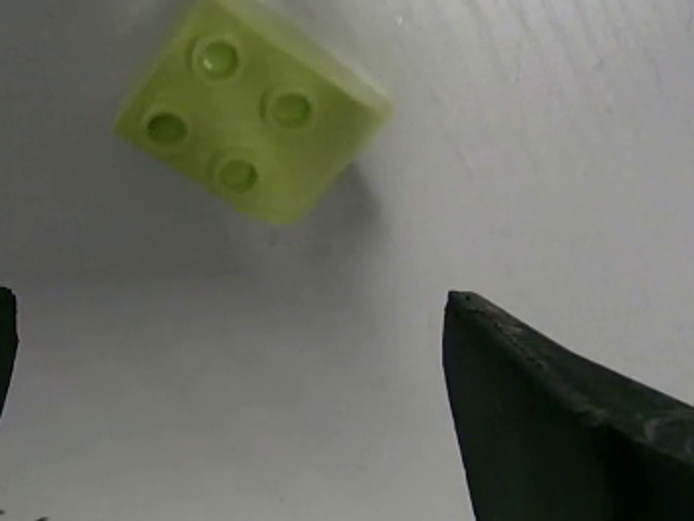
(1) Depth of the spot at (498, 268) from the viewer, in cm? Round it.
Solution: 19 cm
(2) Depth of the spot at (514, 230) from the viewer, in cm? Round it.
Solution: 19 cm
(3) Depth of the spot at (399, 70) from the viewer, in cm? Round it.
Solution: 16 cm
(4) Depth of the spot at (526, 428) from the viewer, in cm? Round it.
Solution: 11 cm
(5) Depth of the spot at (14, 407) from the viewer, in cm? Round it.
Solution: 19 cm
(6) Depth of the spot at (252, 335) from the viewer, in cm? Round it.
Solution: 19 cm
